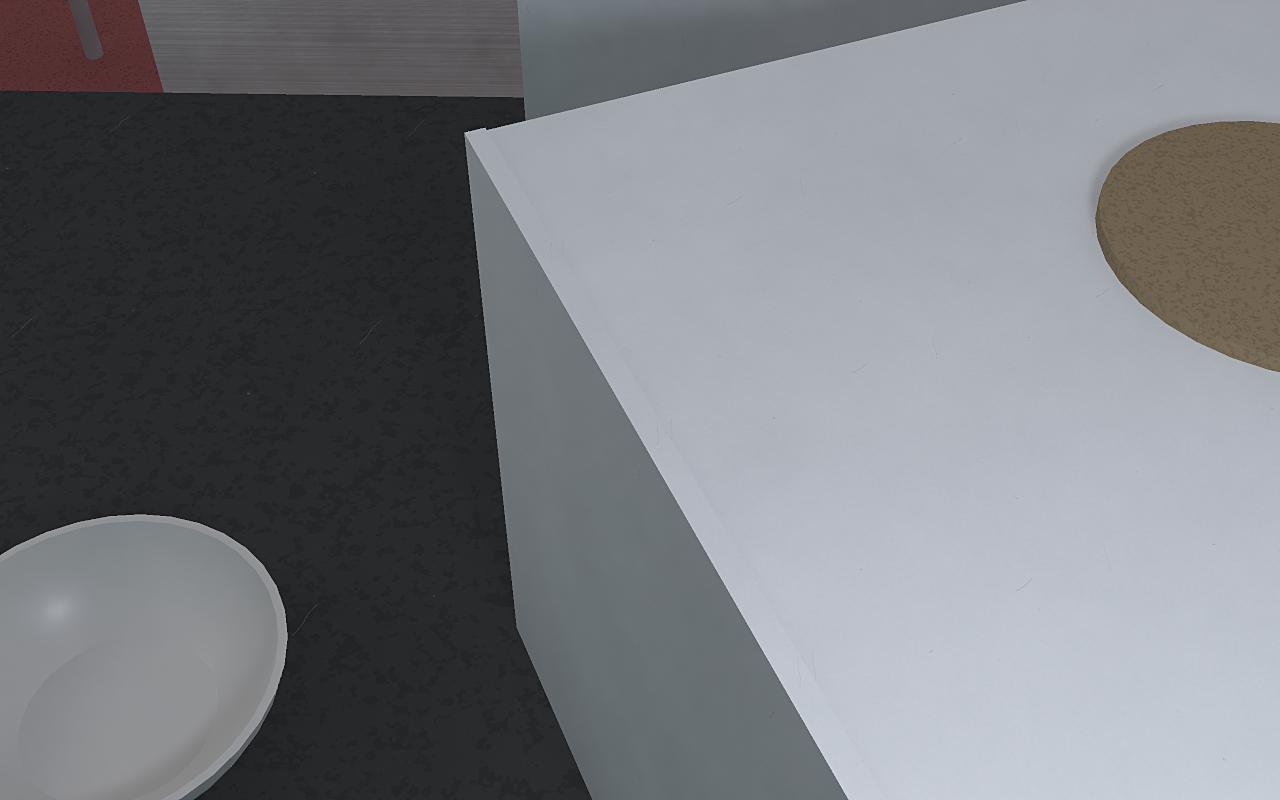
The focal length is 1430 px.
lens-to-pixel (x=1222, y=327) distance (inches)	12.1
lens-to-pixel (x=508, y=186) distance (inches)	13.6
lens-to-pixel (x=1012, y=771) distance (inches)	9.3
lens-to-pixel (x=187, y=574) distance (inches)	20.0
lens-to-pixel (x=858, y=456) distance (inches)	11.3
